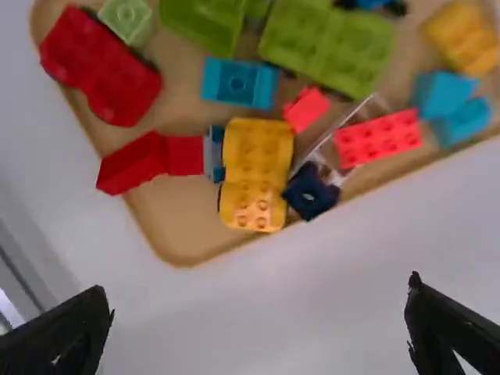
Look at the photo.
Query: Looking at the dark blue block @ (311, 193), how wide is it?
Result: 3.6 centimetres
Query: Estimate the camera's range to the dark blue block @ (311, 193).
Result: 23.5 centimetres
